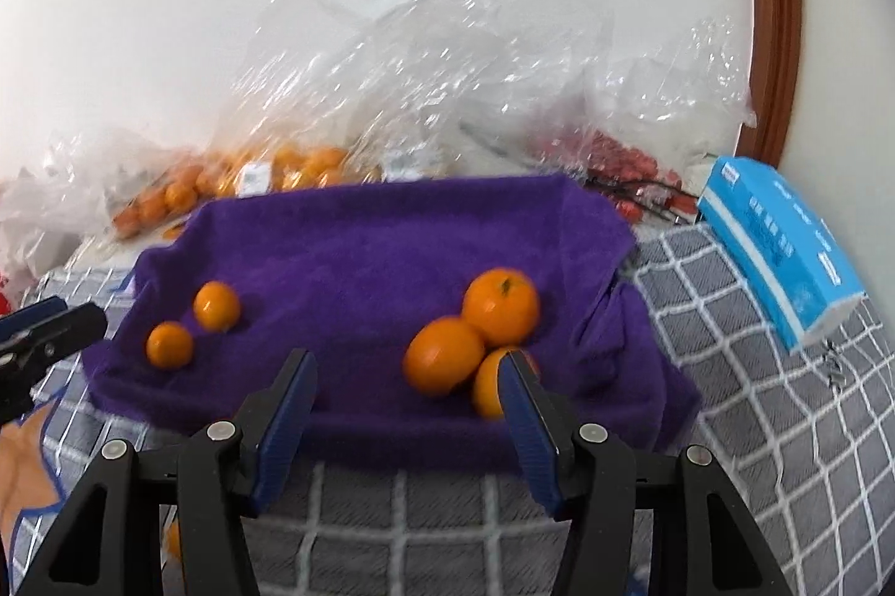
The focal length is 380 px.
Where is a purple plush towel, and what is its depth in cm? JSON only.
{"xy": [343, 273], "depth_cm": 27.9}
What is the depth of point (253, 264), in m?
0.298
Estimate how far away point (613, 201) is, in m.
0.286
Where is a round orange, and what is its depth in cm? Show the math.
Location: (501, 304)
Edges: (476, 278), (529, 333)
Size in the image = √((529 - 476)² + (333 - 278)²) = 76 px
Physical size ≈ 4.2 cm
Depth = focal length × physical size / size in the image = 380 × 4.2 / 76 = 21.0 cm
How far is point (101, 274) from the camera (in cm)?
32.8
